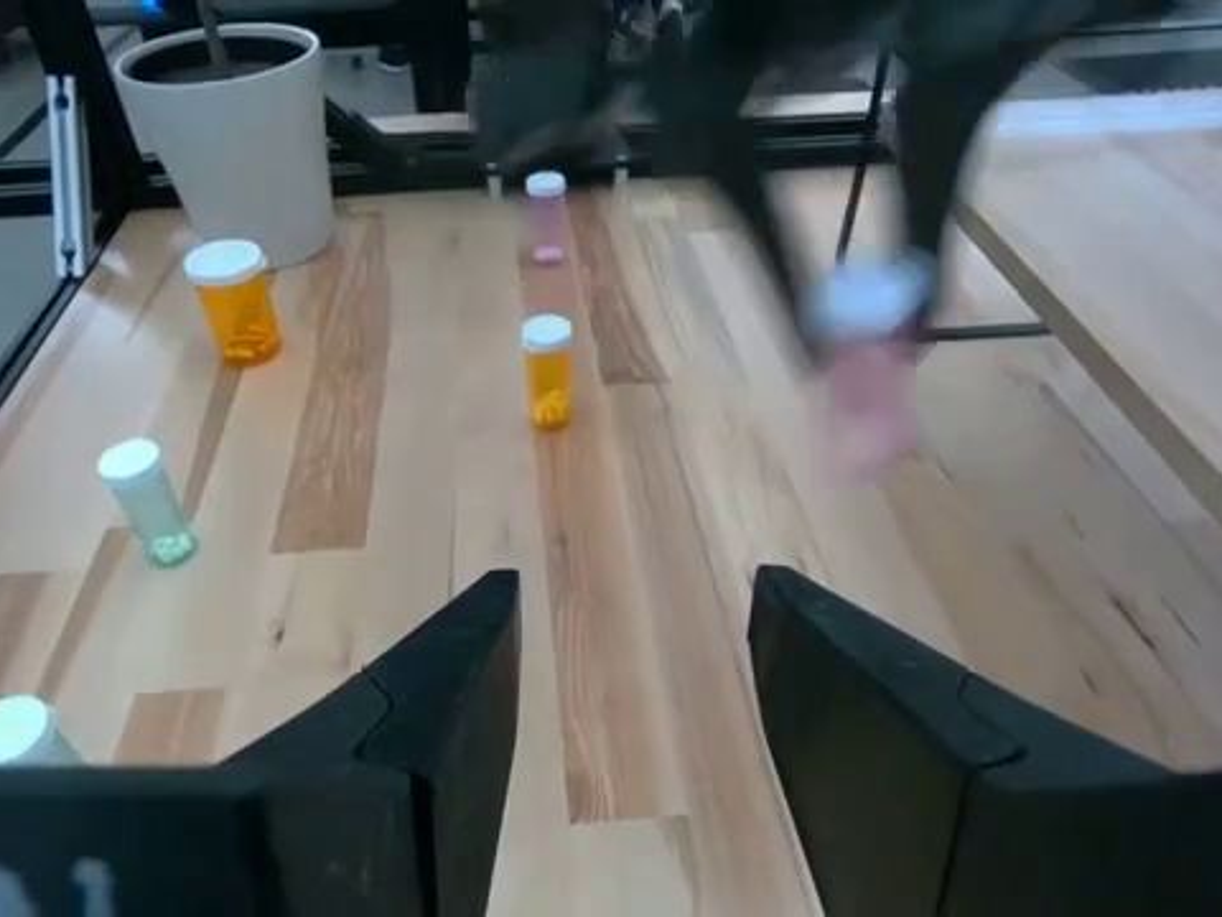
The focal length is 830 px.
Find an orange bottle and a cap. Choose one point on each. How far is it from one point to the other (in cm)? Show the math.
Orange bottle: at (225, 266), depth ≈ 48.4 cm
Cap: at (133, 457), depth ≈ 36.4 cm
Offset across the image ≈ 11.4 cm
Depth offset = 48.4 − 36.4 = 12.0 cm
Total distance = √(offset across the image² + depth offset²) = √(11.4² + 12.0²) = 16.6 cm
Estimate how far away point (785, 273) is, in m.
0.223
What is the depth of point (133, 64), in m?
0.547
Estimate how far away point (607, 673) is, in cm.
34.8
